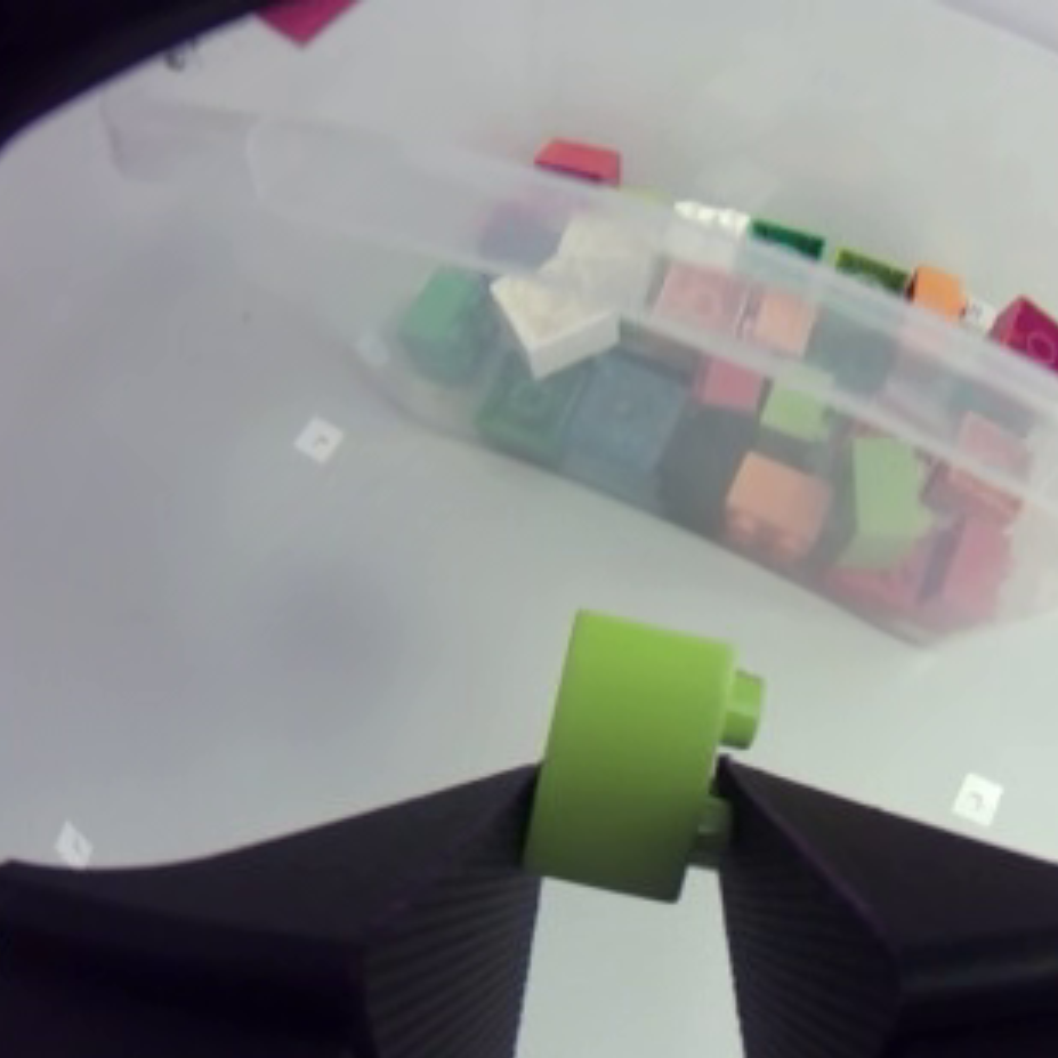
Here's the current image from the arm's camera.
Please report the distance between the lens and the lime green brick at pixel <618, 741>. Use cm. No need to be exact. ~8 centimeters
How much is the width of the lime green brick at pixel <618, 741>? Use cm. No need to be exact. ~2 centimeters
